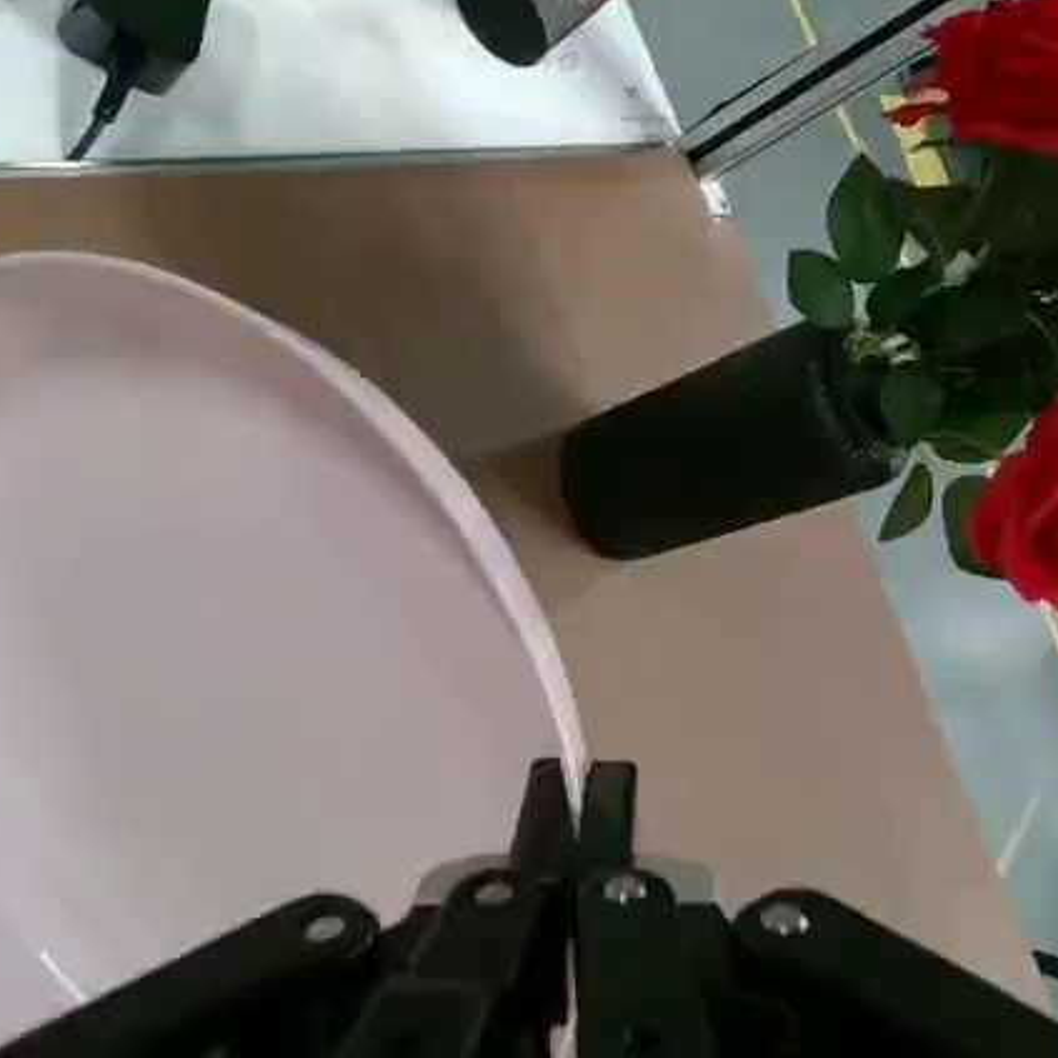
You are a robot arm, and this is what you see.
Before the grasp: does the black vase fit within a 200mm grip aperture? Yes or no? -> Yes
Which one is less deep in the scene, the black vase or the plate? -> plate
